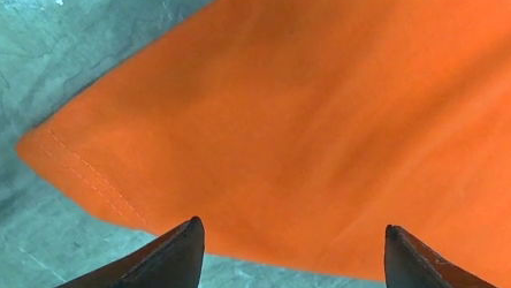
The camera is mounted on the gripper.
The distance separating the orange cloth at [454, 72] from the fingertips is 124 mm.
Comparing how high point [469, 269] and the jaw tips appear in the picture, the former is lower.
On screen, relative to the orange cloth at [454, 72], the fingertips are lower.
